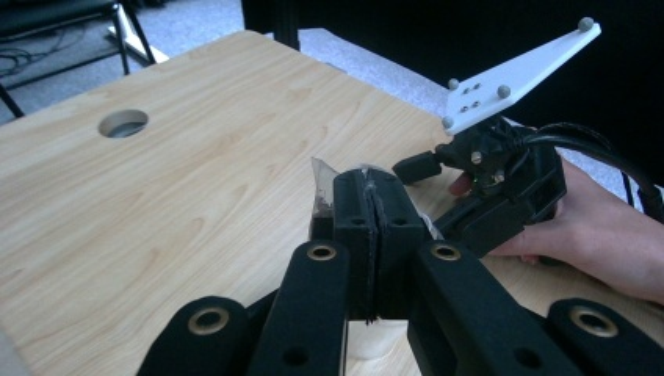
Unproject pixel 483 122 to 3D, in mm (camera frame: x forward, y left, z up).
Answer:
(206, -92, 40)

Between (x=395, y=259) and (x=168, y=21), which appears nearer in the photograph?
(x=395, y=259)

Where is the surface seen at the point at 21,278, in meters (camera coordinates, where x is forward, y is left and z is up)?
(0.250, 0.230, -0.066)

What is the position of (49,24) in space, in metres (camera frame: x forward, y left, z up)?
(0.953, 0.798, 0.463)

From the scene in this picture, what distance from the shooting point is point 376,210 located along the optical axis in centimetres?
9.1

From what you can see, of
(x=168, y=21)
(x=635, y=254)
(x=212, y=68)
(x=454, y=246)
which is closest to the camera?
(x=454, y=246)

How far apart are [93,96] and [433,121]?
40.0 cm

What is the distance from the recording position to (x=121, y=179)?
1.035 feet

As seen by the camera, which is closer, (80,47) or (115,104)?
(115,104)

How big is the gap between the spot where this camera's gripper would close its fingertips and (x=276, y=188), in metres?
0.214

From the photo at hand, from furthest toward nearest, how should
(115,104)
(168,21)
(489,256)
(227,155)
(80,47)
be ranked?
(168,21) → (80,47) → (115,104) → (227,155) → (489,256)

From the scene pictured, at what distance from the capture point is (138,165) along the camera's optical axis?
32.8 centimetres

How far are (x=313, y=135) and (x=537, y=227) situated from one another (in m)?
0.230

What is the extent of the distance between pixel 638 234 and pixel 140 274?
13.53 inches

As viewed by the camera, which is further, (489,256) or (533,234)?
(489,256)

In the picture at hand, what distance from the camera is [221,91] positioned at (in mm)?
415

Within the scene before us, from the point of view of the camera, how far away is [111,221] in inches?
11.21

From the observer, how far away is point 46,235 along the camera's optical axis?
0.896ft

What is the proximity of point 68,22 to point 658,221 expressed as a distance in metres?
1.346

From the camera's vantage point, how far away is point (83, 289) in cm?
24.6

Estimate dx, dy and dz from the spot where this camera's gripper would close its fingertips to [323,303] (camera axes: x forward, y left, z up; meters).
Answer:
(-0.054, 0.011, -0.013)

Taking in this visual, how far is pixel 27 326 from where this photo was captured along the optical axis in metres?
0.228

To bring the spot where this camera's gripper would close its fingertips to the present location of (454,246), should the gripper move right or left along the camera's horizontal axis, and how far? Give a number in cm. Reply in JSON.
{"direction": "right", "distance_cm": 1.8}

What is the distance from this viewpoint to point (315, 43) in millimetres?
1736

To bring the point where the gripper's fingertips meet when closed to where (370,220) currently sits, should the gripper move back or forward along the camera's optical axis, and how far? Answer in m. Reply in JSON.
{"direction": "back", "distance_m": 0.026}

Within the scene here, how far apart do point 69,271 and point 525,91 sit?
0.331 m

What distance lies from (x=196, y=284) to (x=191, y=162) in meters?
0.133
